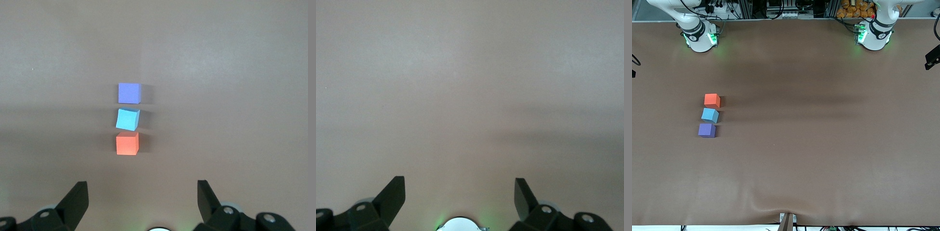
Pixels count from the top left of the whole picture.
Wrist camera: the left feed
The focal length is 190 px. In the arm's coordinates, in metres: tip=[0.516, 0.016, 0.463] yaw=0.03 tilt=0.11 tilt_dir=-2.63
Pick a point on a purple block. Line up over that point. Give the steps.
Purple block: pixel (130, 93)
Going straight down, the gripper lands at: (164, 110)
Error right in the image ≈ -0.100 m
Error up in the image ≈ 0.063 m
Image right, in the arm's axes = (cos(yaw), sin(yaw)) = (cos(0.03), sin(0.03)) = (1.000, 0.030)
Image up, in the arm's axes = (-sin(yaw), cos(yaw)) = (-0.030, 1.000)
Move = error right × image right + error up × image up = -0.100 × (1.000, 0.030) + 0.063 × (-0.030, 1.000) = (-0.102, 0.060) m
Goal = tip + move = (0.516, 0.016) + (-0.102, 0.060) = (0.414, 0.076) m
Distance to move = √((-0.102)² + 0.060²) = 0.118 m
Lined up already (within 0.02 m)? 0.118 ≥ 0.02, so no
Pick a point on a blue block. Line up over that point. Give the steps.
Blue block: pixel (128, 119)
Going straight down, the gripper lands at: (164, 110)
Error right in the image ≈ -0.108 m
Error up in the image ≈ -0.018 m
Image right, in the arm's axes = (cos(yaw), sin(yaw)) = (cos(0.03), sin(0.03)) = (1.000, 0.030)
Image up, in the arm's axes = (-sin(yaw), cos(yaw)) = (-0.030, 1.000)
Move = error right × image right + error up × image up = -0.108 × (1.000, 0.030) + (-0.018) × (-0.030, 1.000) = (-0.107, -0.021) m
Goal = tip + move = (0.516, 0.016) + (-0.107, -0.021) = (0.409, -0.005) m
Distance to move = √((-0.107)² + (-0.021)²) = 0.109 m
Lined up already (within 0.02 m)? 0.109 ≥ 0.02, so no
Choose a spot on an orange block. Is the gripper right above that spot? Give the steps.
Orange block: pixel (128, 143)
Going straight down, the gripper lands at: (164, 110)
Error right in the image ≈ -0.111 m
Error up in the image ≈ -0.096 m
Image right, in the arm's axes = (cos(yaw), sin(yaw)) = (cos(0.03), sin(0.03)) = (1.000, 0.030)
Image up, in the arm's axes = (-sin(yaw), cos(yaw)) = (-0.030, 1.000)
Move = error right × image right + error up × image up = -0.111 × (1.000, 0.030) + (-0.096) × (-0.030, 1.000) = (-0.108, -0.099) m
Goal = tip + move = (0.516, 0.016) + (-0.108, -0.099) = (0.408, -0.083) m
Distance to move = √((-0.108)² + (-0.099)²) = 0.147 m
Lined up (within 0.02 m)? 0.147 ≥ 0.02, so no
